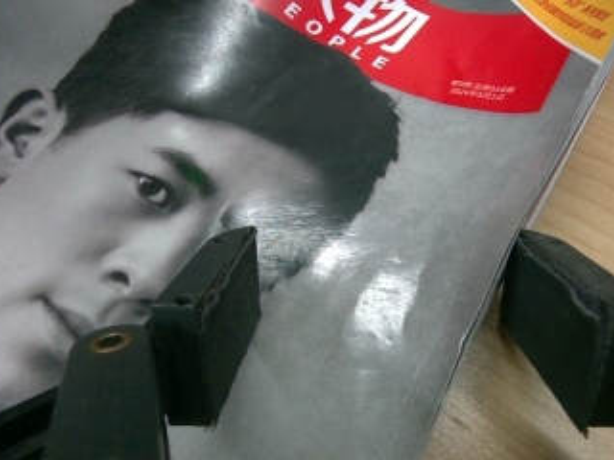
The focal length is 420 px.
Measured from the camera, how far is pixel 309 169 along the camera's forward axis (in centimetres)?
10.6

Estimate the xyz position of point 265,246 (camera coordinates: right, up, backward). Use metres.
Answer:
(-0.009, -0.004, -0.098)

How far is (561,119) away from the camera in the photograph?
94mm

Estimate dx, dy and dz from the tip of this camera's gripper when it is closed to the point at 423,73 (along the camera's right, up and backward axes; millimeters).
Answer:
(16, 54, -13)

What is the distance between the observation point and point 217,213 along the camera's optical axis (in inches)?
4.09

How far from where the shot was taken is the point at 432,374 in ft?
0.261

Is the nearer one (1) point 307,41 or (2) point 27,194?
(2) point 27,194

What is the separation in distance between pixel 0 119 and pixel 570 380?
169mm

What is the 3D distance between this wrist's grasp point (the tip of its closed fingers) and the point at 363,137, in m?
0.032

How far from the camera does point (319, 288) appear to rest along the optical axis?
91mm

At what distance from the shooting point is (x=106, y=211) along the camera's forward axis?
10.9cm

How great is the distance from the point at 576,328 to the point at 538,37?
0.086 m

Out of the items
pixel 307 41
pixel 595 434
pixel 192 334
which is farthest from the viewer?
pixel 307 41

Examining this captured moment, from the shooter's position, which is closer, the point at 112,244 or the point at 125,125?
the point at 112,244

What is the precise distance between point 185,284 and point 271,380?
0.029m

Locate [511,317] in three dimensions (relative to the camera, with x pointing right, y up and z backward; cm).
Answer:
(4.3, -1.8, -8.4)

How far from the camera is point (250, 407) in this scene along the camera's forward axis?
3.30 inches

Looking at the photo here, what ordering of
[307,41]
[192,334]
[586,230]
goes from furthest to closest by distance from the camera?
[307,41] → [586,230] → [192,334]

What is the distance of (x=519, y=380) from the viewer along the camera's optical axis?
0.312 feet

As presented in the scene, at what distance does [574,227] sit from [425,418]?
73 millimetres

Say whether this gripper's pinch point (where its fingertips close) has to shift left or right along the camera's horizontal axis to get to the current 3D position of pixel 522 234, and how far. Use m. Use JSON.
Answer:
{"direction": "right", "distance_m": 0.025}

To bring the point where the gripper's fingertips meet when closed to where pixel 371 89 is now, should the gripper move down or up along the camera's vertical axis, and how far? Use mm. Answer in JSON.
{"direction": "up", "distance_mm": 49}

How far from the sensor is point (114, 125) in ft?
0.429

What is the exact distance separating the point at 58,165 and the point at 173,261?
0.173ft

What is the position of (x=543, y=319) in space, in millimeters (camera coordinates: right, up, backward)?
(43, -16, -72)

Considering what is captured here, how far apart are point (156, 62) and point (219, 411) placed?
12.0 centimetres

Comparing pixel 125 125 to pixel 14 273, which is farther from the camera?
pixel 125 125
